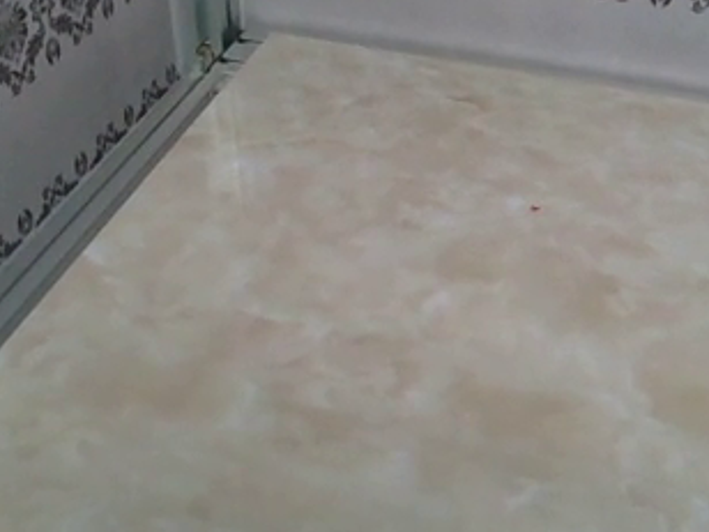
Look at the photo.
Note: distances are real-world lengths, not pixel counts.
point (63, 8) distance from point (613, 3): 0.33 m.
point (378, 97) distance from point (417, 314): 0.18 m.
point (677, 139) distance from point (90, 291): 0.33 m.
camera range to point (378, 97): 0.55 m.
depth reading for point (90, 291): 0.42 m.
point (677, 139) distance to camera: 0.51 m.
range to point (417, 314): 0.41 m.
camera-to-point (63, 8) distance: 0.51 m.
